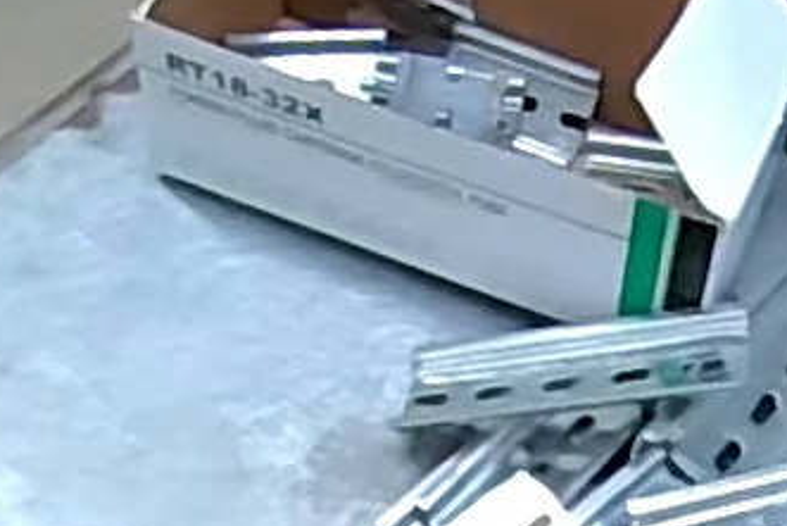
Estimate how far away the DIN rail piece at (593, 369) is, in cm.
44.1
